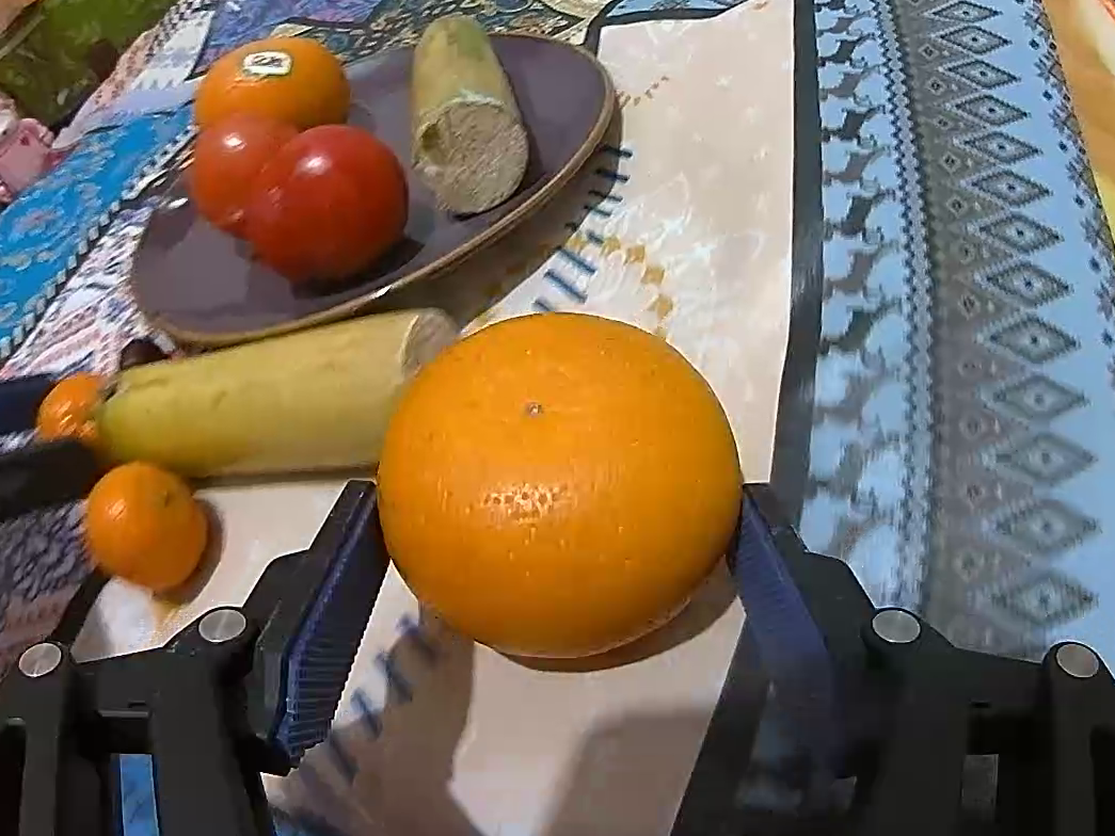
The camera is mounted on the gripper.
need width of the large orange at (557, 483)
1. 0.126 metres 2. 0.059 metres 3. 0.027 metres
2.
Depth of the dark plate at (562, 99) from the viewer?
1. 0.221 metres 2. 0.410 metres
1.
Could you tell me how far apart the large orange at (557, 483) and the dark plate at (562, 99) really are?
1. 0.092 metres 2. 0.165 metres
2.
